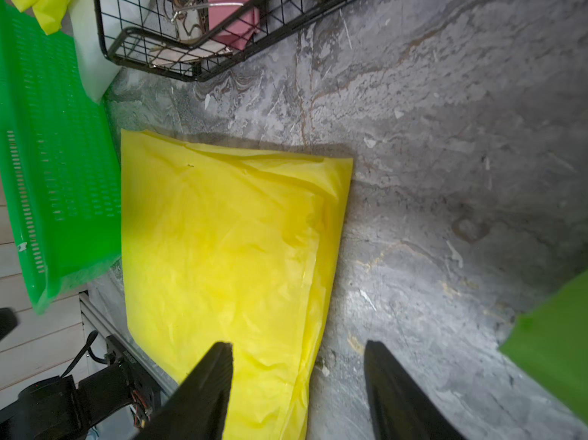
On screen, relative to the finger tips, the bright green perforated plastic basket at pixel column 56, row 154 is higher.
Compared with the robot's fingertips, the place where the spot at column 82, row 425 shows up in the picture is lower.
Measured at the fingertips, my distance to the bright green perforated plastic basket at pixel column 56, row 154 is 35.0 cm.
